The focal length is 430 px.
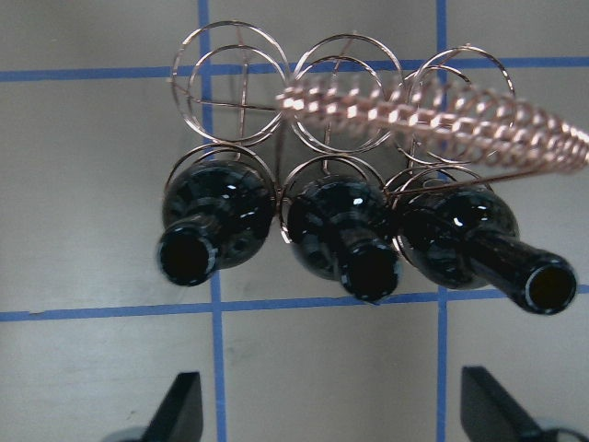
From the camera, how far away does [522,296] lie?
196mm

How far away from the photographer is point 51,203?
43.0 centimetres

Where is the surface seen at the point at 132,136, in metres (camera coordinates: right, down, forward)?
(-0.164, -0.084, 0.427)

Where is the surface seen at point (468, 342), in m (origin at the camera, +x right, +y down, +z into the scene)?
(0.186, 0.131, 0.462)

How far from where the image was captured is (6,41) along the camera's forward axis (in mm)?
414

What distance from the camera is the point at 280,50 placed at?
0.42 m

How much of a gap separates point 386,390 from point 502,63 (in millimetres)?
364

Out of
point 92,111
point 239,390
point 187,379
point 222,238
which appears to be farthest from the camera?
point 239,390

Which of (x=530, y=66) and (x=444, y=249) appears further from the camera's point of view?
(x=530, y=66)

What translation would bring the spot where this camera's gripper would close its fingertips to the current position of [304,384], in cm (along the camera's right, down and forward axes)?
(-0.3, 11.7, 29.8)

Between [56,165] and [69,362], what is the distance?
0.668 ft

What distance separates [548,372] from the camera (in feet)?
1.54

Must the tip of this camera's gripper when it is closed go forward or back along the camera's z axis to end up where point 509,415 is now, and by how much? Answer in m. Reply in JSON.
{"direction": "back", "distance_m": 0.048}

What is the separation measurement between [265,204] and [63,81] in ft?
0.94

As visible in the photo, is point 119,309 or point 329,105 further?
point 119,309

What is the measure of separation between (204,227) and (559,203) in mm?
415

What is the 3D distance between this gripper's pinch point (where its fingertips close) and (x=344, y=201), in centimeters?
12.9

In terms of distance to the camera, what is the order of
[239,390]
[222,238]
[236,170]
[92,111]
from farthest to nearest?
1. [239,390]
2. [92,111]
3. [236,170]
4. [222,238]

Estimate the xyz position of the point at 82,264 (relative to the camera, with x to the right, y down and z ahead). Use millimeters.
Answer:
(-218, 45, 436)

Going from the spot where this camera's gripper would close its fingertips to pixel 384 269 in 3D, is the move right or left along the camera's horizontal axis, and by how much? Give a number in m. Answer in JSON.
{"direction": "right", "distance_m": 0.027}

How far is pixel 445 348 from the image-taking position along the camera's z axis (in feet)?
1.51

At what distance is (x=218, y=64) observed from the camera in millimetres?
424

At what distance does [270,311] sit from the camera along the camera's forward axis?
44.9 cm

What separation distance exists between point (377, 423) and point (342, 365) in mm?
77

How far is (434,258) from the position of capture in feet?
0.93

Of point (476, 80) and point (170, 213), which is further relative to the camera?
point (476, 80)

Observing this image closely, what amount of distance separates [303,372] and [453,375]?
0.16 meters
